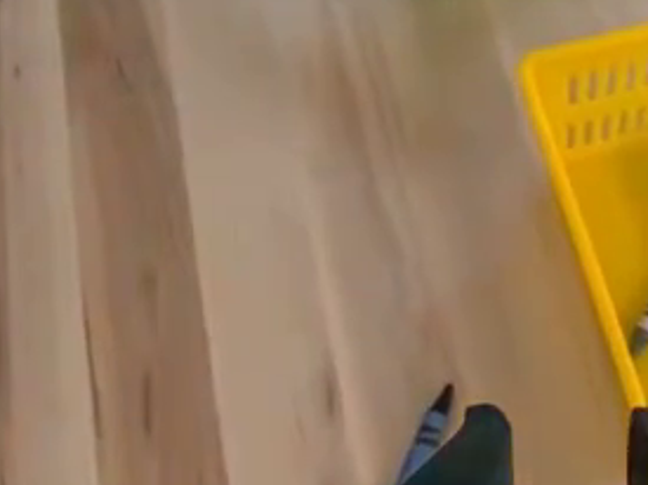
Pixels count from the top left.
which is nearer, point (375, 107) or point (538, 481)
point (538, 481)
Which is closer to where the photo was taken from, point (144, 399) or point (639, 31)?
point (639, 31)
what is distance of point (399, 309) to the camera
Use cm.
28.7
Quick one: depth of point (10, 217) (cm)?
33.5
